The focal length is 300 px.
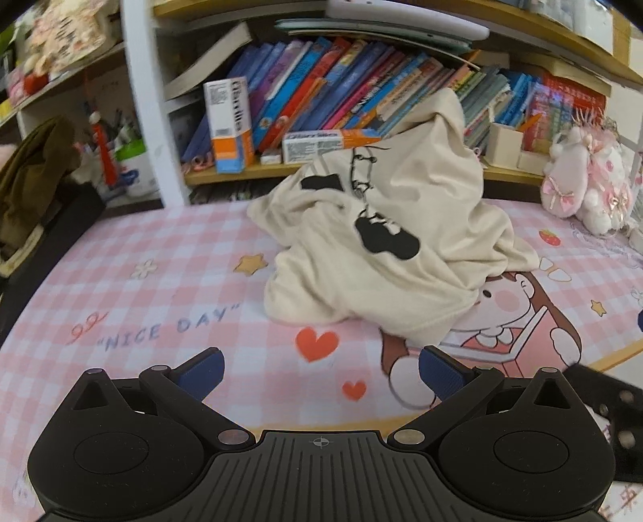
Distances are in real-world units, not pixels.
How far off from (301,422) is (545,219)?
453mm

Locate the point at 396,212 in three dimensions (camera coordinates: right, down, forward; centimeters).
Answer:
(7.1, -6.2, 27.7)

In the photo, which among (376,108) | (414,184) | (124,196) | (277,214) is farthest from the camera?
(124,196)

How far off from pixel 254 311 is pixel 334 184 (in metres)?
0.176

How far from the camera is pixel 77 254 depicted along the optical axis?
354mm

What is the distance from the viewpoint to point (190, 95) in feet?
1.313

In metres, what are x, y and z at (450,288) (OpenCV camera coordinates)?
(0.104, 0.009, 0.228)

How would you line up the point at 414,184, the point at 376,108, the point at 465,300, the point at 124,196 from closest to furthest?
the point at 465,300
the point at 414,184
the point at 376,108
the point at 124,196

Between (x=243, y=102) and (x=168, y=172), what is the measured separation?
0.154 meters

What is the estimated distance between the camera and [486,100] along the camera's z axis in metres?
0.393

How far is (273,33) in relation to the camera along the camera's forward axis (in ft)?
1.174

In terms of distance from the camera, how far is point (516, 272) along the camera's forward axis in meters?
0.282

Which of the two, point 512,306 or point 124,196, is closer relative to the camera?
point 512,306

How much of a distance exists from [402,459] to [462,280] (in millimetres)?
220

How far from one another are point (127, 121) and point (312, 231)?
1.874 feet

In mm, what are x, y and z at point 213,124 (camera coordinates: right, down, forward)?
(-155, -216, 366)

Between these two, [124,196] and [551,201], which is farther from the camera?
[124,196]

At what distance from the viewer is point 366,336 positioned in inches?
9.10

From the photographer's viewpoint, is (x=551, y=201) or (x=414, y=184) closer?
(x=414, y=184)

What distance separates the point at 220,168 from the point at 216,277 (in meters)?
0.204

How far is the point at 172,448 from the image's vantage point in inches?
2.01

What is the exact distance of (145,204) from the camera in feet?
1.565

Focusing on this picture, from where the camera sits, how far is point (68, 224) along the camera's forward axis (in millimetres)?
369
